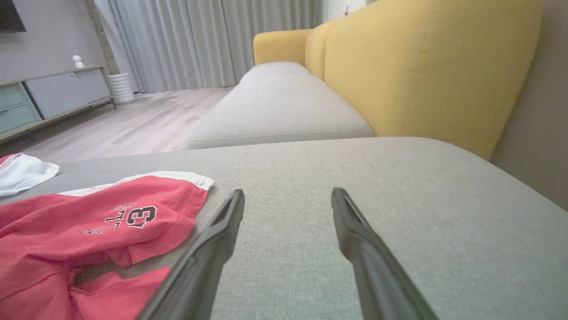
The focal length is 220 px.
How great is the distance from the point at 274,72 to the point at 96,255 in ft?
5.416

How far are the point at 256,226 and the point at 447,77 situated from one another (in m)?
0.552

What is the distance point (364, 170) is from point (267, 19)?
365.0cm

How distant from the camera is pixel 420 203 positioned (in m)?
0.254

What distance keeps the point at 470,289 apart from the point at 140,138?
6.533 ft

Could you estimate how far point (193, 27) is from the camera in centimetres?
314.6

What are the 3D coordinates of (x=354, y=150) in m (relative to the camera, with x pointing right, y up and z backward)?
(0.124, 0.049, -0.388)

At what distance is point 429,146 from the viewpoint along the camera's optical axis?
40.3 cm

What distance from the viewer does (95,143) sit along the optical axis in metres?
1.643

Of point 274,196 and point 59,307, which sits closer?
point 59,307

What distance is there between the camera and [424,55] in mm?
476

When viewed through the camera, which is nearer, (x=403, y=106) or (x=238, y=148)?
(x=238, y=148)

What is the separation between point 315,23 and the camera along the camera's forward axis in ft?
10.427

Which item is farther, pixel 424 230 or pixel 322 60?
pixel 322 60

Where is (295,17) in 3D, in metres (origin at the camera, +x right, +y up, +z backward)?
(0.162, 2.338, -3.130)

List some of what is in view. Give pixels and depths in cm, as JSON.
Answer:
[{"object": "yellow backrest", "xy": [421, 66], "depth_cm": 48.8}, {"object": "shorts", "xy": [89, 231], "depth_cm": 19.2}]

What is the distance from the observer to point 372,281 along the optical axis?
0.063 metres

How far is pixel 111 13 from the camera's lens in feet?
9.769
